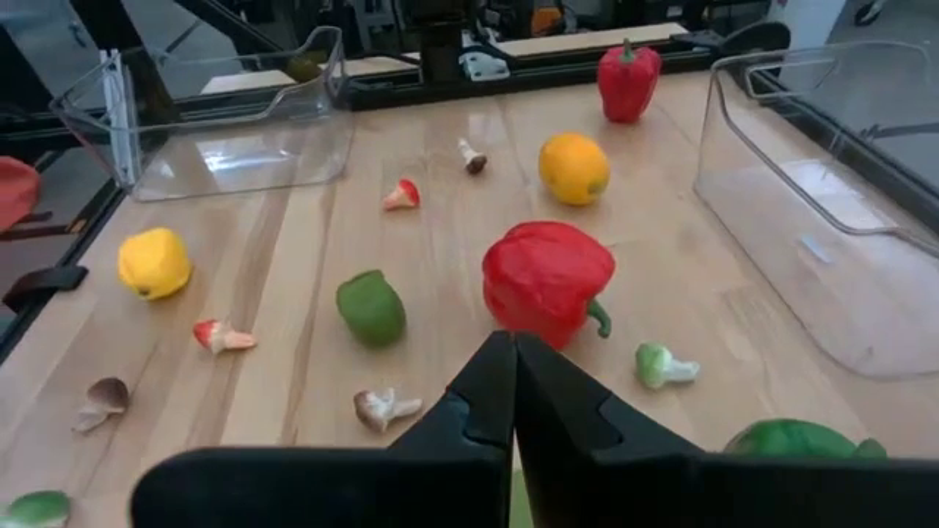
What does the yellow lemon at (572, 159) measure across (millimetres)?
Around 66 mm, I'd say.
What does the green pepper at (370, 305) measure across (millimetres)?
Around 38 mm, I'd say.
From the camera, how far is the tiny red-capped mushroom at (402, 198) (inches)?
Roughly 17.5 in from the viewpoint.
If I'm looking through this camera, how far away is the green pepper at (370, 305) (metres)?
The green pepper at (370, 305) sits about 0.317 m away.
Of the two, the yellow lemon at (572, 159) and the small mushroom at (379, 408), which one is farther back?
The yellow lemon.
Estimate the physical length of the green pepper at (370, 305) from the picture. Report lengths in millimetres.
Estimated 54 mm.
